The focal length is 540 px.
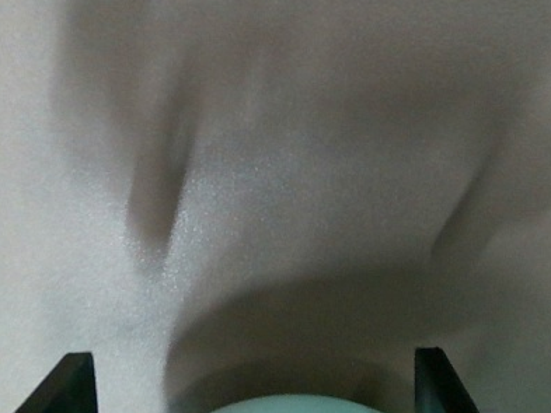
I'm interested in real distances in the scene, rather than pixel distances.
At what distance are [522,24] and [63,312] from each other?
16.2 centimetres

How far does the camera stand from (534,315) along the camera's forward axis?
0.564 ft

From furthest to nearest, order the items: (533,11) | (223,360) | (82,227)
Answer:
(223,360)
(82,227)
(533,11)

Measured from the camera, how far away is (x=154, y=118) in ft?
0.468

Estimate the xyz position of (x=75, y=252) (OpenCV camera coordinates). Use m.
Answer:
(-0.061, 0.014, 0.170)

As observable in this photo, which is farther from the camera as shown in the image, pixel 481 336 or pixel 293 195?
pixel 481 336

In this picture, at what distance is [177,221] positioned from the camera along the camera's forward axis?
0.528 feet

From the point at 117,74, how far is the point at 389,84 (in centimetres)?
6.9

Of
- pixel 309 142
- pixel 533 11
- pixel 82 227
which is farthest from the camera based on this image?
pixel 82 227

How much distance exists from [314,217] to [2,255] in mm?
98

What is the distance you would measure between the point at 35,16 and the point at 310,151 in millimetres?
76

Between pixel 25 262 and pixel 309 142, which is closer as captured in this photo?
pixel 309 142

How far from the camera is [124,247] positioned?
16.8cm

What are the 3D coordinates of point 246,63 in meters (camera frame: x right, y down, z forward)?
(-0.007, -0.036, 0.133)

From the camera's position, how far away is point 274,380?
19.6cm

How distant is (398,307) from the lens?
17.4 cm

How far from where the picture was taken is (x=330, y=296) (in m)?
0.174

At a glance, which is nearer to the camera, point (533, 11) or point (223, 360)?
point (533, 11)

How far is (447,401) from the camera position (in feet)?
0.402

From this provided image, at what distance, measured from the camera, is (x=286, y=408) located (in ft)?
0.563

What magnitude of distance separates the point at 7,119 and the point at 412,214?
11.4 centimetres

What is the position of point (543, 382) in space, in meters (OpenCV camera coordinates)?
(0.092, 0.061, 0.188)

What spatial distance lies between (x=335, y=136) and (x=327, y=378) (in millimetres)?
94
